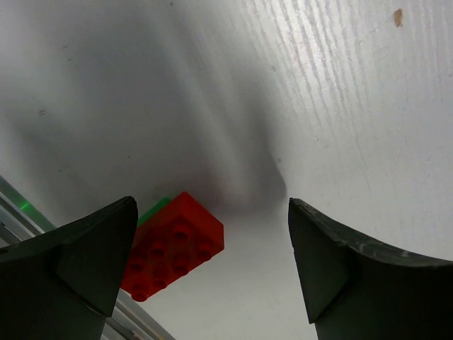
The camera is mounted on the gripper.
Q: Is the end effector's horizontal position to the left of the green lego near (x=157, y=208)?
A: no
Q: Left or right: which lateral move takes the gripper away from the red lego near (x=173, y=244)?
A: right
